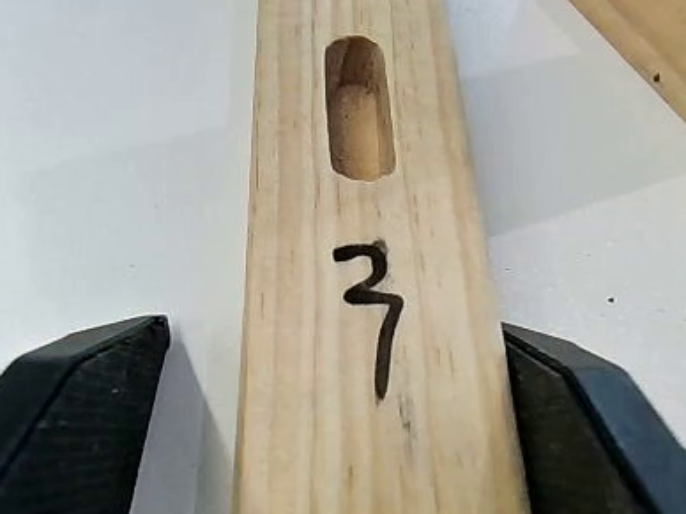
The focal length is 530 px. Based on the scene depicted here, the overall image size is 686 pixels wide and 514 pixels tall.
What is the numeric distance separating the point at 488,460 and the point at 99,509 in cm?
5.6

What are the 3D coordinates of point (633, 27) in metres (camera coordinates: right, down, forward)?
(0.078, -0.061, 0.149)

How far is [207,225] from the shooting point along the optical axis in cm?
11.7

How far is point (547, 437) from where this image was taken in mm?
72

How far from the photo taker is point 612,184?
12.9cm

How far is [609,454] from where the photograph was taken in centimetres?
5.9

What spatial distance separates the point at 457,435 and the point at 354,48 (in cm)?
8.0

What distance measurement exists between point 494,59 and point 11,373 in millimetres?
135

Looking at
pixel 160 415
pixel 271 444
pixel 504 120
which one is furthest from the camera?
pixel 504 120

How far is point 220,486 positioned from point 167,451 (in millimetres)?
11

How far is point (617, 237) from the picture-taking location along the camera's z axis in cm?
12.1

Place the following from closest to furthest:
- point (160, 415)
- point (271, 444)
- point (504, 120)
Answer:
point (271, 444) → point (160, 415) → point (504, 120)

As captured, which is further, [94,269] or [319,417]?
[94,269]

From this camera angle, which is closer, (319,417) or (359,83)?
(319,417)

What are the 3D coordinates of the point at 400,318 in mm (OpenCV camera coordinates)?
(9, 10, 83)

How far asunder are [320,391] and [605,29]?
13.8cm

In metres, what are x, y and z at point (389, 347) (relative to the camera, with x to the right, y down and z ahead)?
(0.007, 0.014, 0.080)

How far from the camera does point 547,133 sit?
0.136m

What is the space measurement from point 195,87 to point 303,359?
0.285 feet

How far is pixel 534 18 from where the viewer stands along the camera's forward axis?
0.159m

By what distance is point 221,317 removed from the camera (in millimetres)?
106

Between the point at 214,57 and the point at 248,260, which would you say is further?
the point at 214,57

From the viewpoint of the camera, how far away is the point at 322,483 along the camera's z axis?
7.0cm
